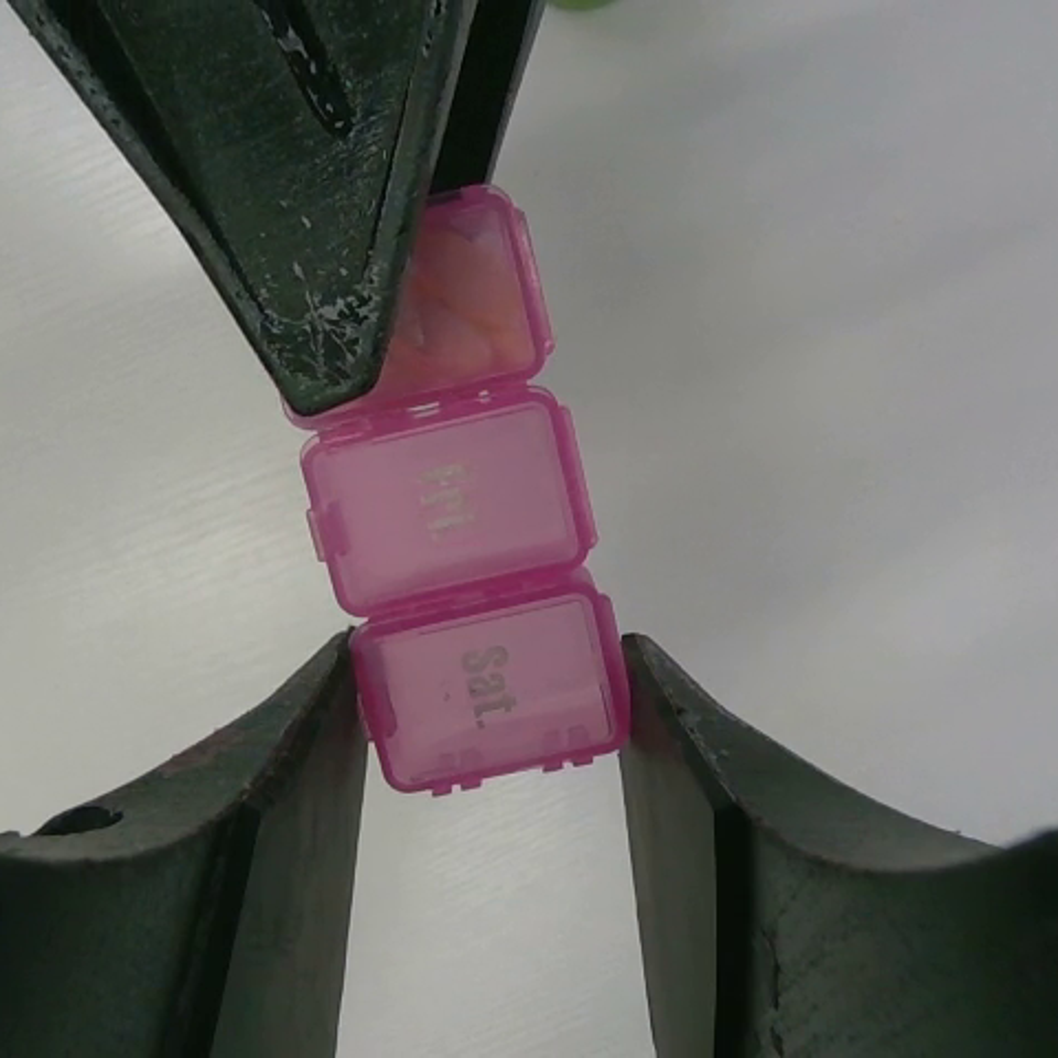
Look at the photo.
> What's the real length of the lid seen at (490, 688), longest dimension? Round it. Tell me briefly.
It's 4 centimetres long.
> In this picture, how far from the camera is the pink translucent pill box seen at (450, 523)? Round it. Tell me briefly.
12 centimetres or so.
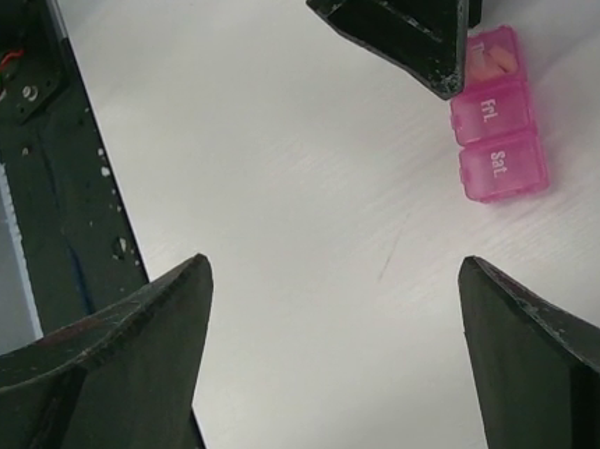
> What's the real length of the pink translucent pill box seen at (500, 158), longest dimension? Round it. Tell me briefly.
It's 9 centimetres long.
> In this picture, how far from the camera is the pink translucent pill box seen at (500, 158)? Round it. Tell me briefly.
27 centimetres or so.
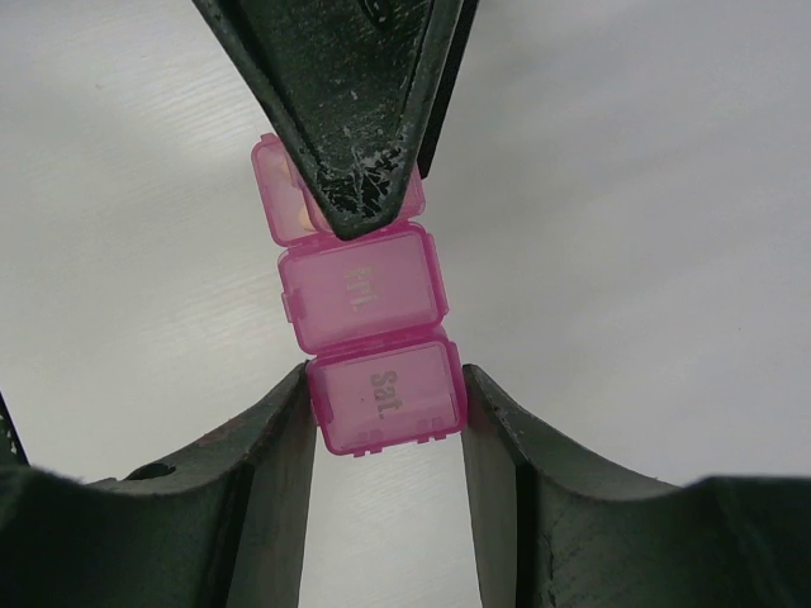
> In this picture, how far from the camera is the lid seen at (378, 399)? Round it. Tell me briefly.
13 centimetres or so.
